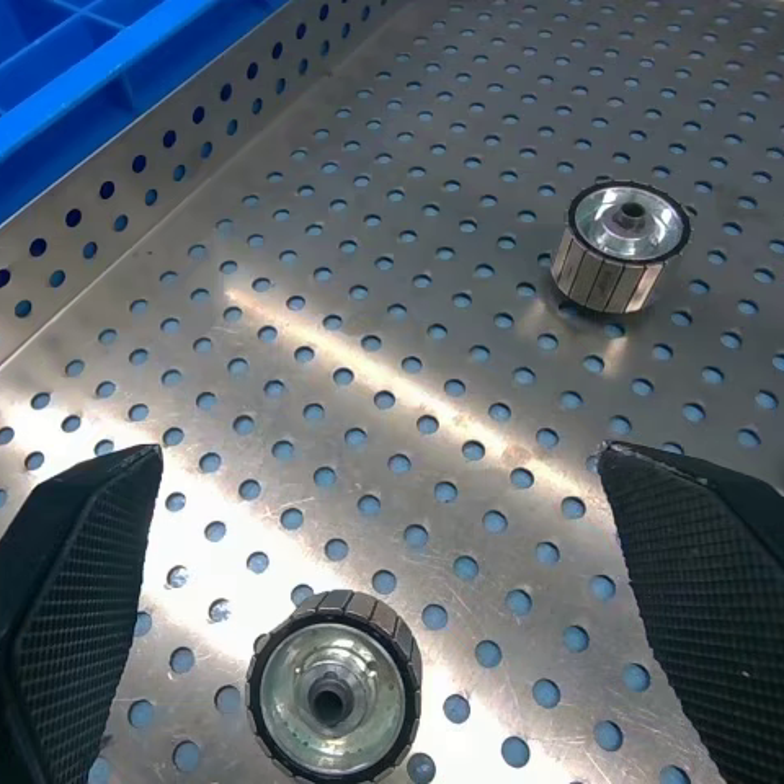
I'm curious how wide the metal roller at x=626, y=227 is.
3.2 centimeters

